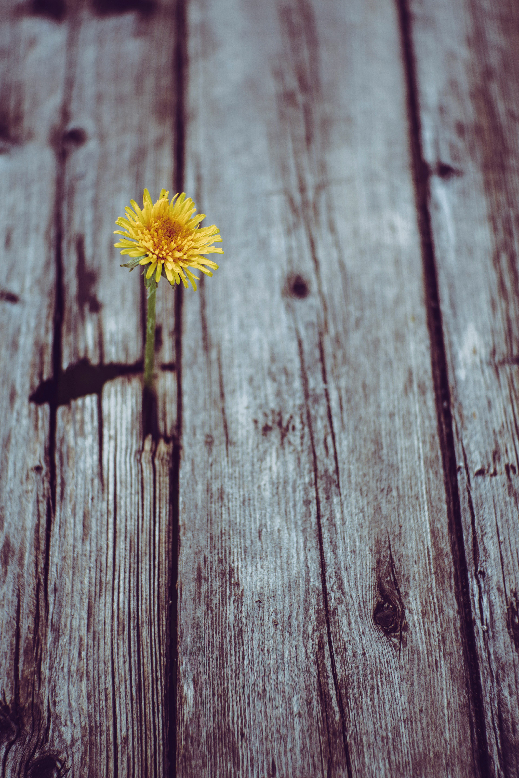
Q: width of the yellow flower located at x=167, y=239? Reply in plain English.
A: About 1.5 inches.
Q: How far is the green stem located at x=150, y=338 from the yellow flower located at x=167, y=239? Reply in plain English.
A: Around 1.5 inches, point to point.
